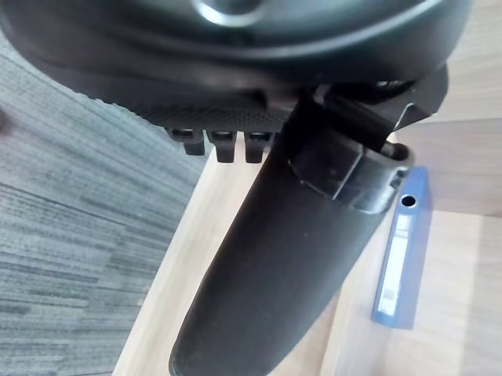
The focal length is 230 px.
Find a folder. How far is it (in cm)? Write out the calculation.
Pixel: (401, 258)
Opposite edges: (390, 326), (422, 166)
Apparent span = sqrt((422 - 390)^2 + (326 - 166)^2) = 163 px
Actual span ≈ 30.5 cm
Distance = focal length * actual span / apparent span = 230 * 30.5 / 163 = 43.0 cm
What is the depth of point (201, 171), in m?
0.675
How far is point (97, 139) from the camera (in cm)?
48.3
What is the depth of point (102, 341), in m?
0.528
